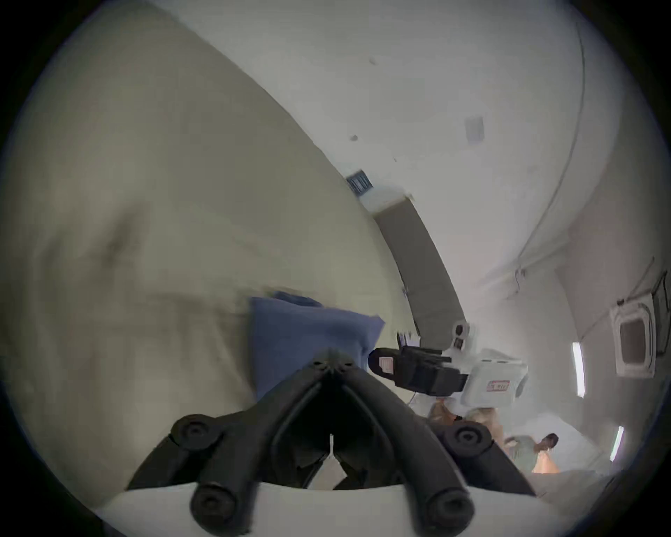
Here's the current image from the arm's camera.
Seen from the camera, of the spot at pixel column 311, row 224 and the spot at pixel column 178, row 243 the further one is the spot at pixel column 311, row 224.
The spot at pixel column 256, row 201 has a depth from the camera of 10.4in.
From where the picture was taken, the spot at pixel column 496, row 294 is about 166.2in away.
